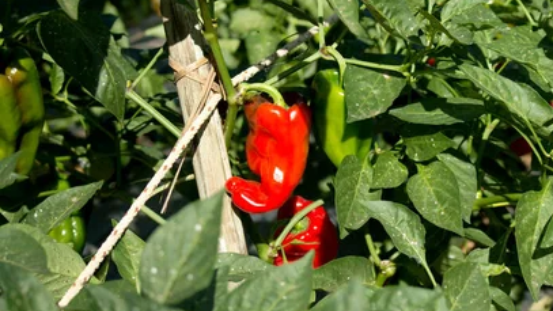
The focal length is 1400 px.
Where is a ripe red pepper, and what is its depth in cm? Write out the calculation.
Pixel: (272, 155)
Edge pixels: (256, 212), (295, 103)
Size in the image = sqrt((295 - 256)**2 + (212 - 103)**2) = 116 px
Real size ~ 10.8 cm
Distance = focal length * real size / size in the image = 1400 * 10.8 / 116 = 130.3 cm
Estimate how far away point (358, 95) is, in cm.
123.2
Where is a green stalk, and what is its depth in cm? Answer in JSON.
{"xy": [219, 67], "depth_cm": 122.5}
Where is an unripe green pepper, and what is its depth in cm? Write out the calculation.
Pixel: (336, 121)
Edge pixels: (318, 72), (351, 154)
Size in the image = sqrt((351 - 318)**2 + (154 - 72)**2) = 88 px
Real size ~ 8.3 cm
Distance = focal length * real size / size in the image = 1400 * 8.3 / 88 = 132.0 cm
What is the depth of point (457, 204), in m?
1.255
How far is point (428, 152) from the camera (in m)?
1.287
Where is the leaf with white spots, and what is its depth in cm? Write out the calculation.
Pixel: (182, 253)
Edge pixels: (154, 299), (218, 194)
Size in the image = sqrt((218 - 154)**2 + (299 - 194)**2) = 123 px
Real size ~ 7.9 cm
Distance = focal length * real size / size in the image = 1400 * 7.9 / 123 = 89.9 cm
